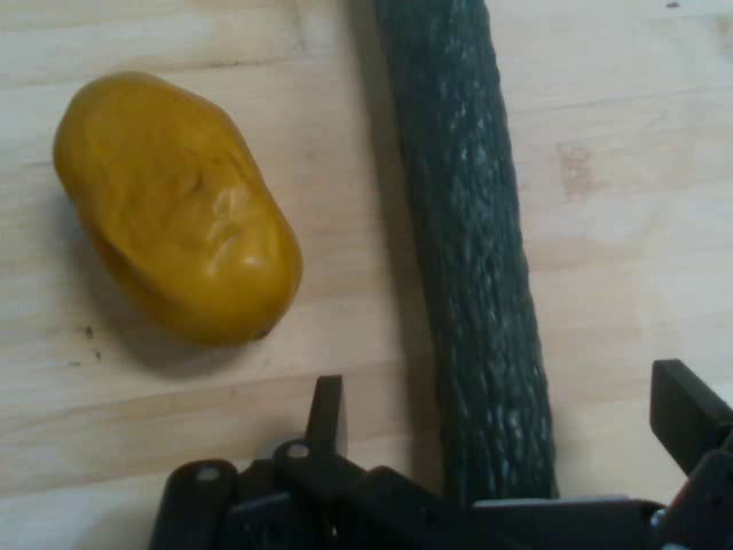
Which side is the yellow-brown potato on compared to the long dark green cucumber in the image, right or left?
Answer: Left
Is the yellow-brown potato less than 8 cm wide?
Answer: Yes
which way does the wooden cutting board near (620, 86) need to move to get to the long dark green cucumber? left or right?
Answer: Left
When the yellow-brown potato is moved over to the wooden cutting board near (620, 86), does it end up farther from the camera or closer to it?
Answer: Farther
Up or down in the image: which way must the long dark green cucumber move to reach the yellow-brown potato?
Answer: Down
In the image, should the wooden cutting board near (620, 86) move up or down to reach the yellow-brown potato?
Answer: Down
